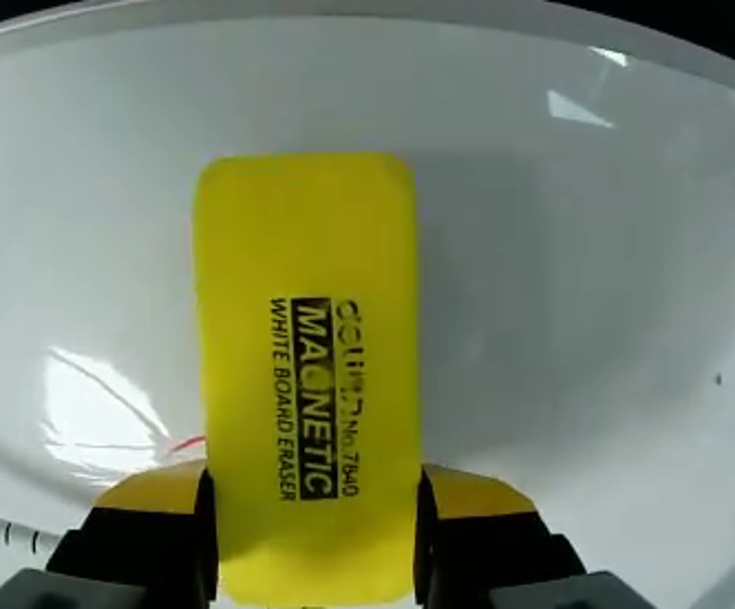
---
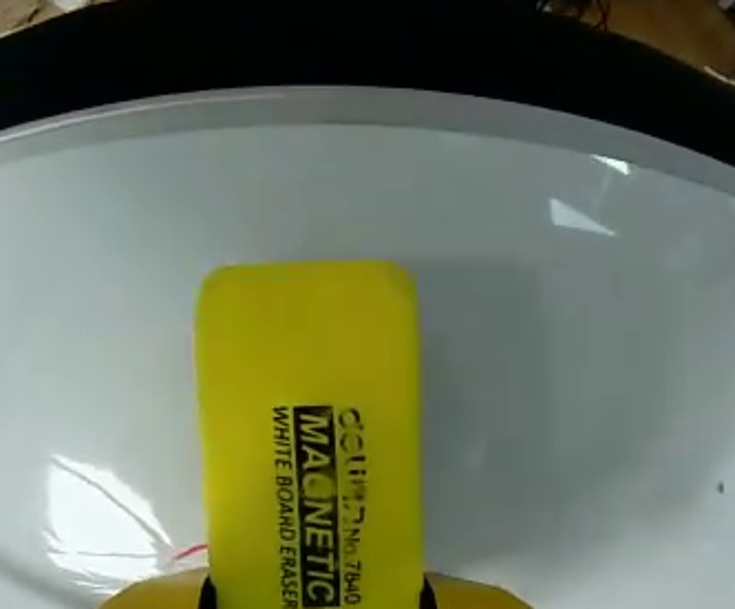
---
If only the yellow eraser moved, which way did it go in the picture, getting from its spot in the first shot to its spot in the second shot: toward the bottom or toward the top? toward the bottom
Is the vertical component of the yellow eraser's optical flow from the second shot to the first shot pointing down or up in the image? up
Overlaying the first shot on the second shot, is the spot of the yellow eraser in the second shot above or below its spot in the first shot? below
